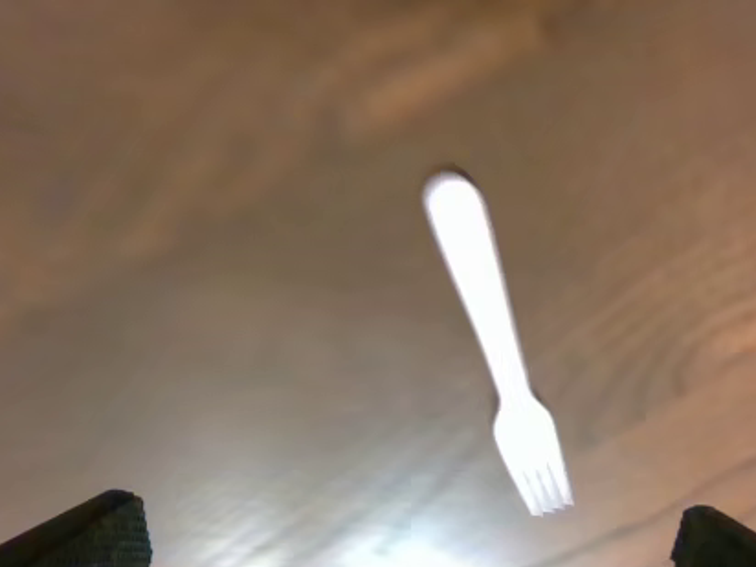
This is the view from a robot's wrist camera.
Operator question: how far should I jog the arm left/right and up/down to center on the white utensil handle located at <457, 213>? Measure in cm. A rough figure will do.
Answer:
right 2 cm, up 1 cm
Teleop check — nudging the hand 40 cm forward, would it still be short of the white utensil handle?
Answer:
no
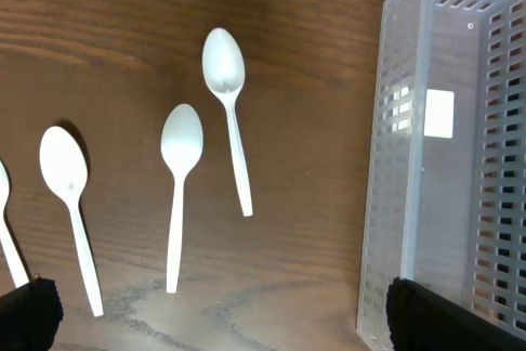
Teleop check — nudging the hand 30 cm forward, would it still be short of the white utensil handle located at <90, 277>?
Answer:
no
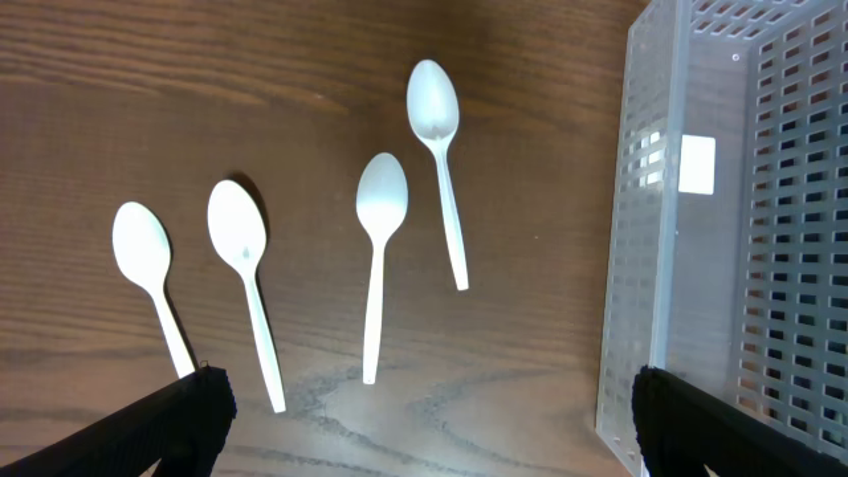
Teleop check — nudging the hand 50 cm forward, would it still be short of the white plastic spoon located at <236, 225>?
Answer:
no
